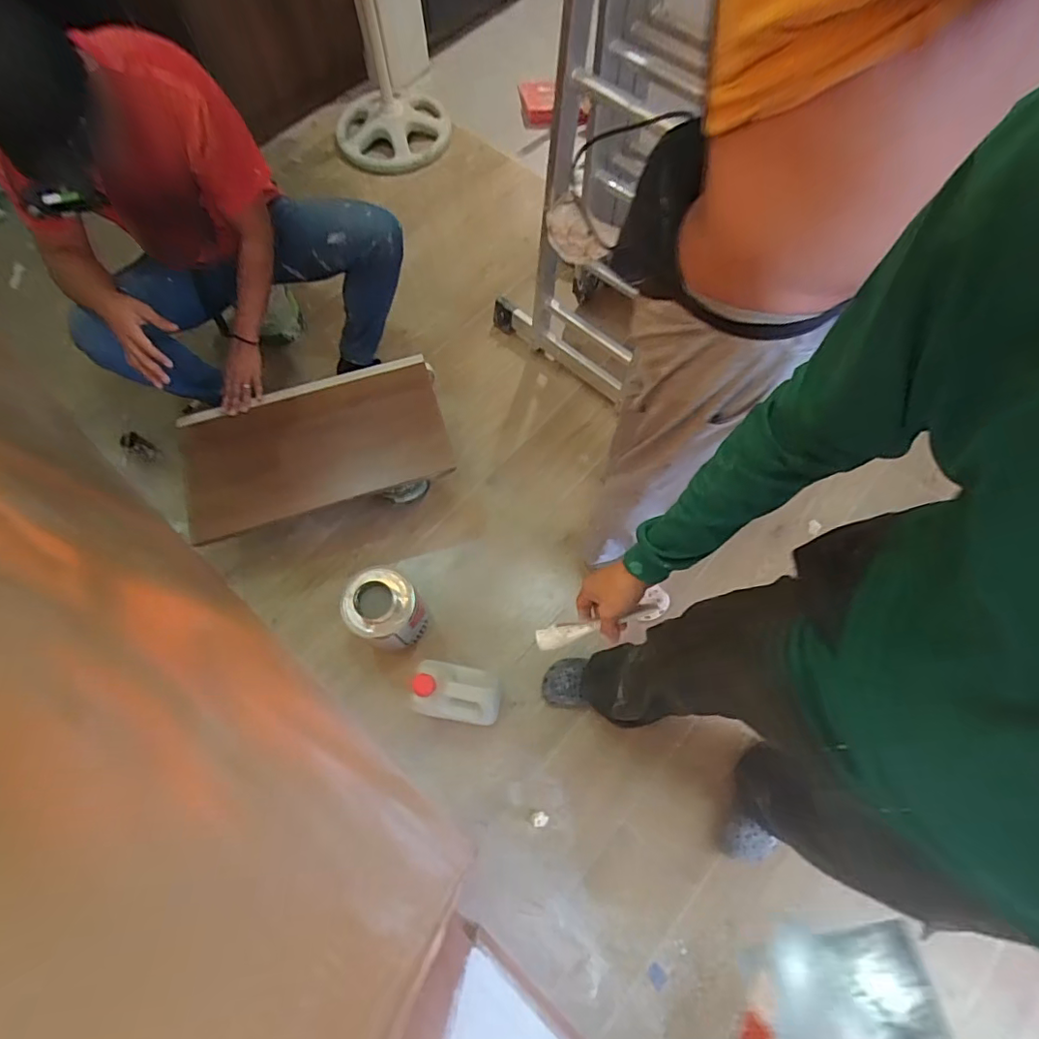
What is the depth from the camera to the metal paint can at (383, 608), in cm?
126.7
